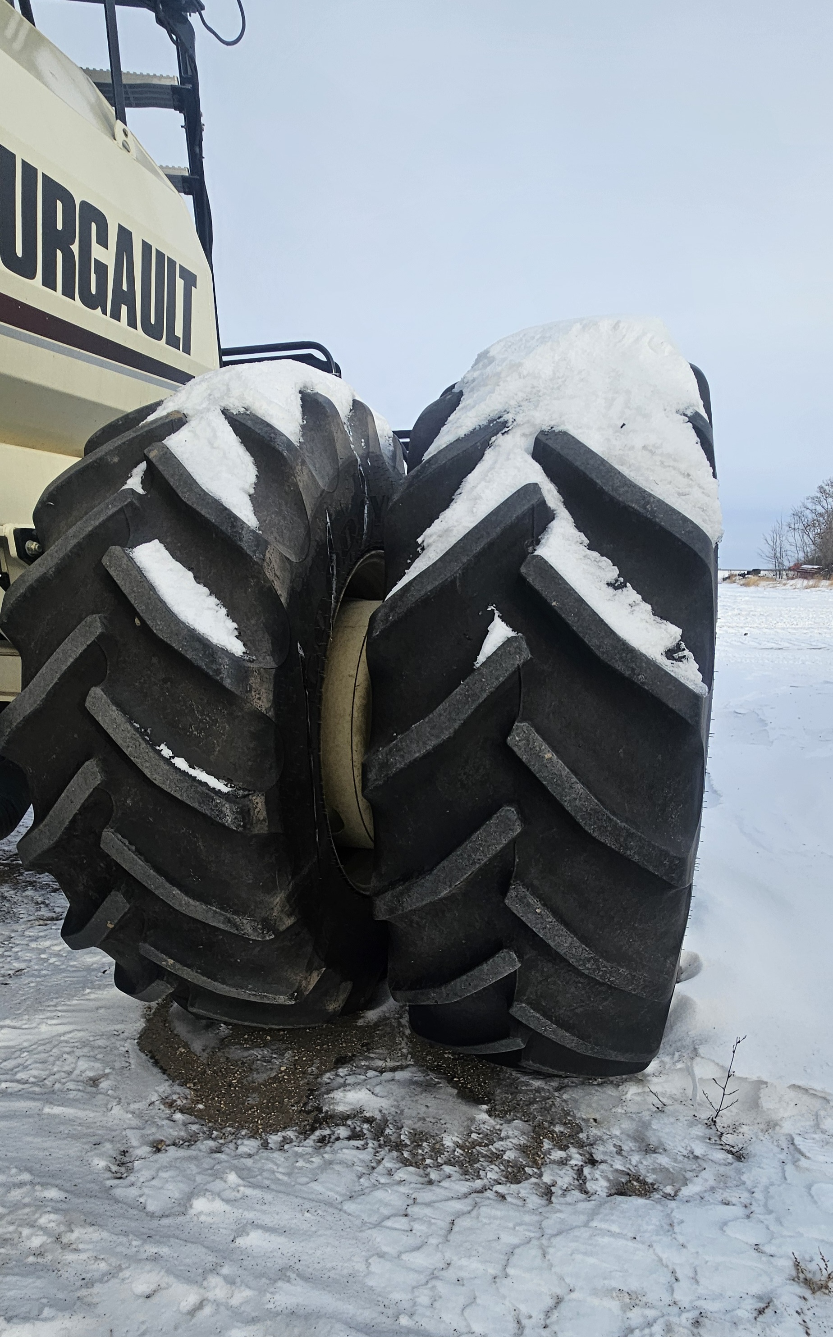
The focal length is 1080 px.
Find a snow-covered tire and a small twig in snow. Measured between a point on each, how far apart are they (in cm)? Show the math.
Snow-covered tire: at (536, 764), depth ~ 213.1 cm
Small twig in snow: at (724, 1087), depth ~ 253.3 cm
Difference across the image ~ 93.4 cm
Depth difference = 253.3 - 213.1 = 40.2 cm
Straight-line distance = sqrt(difference across the image**2 + depth difference**2) = sqrt(93.4**2 + 40.2**2) = 101.7 cm
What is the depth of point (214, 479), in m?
2.339
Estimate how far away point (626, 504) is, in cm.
219.4
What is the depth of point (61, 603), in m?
2.356
